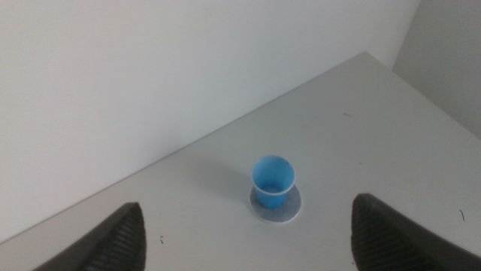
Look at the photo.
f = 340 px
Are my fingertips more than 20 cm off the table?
yes
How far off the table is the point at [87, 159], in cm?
It's 10.2 cm up.
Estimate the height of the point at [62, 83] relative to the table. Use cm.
Its height is 25.1 cm.
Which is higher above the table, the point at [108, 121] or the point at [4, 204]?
The point at [108, 121] is higher.
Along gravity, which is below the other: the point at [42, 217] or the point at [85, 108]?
It's the point at [42, 217].
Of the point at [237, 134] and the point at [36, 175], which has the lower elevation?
The point at [237, 134] is lower.
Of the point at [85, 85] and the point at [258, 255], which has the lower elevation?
It's the point at [258, 255].
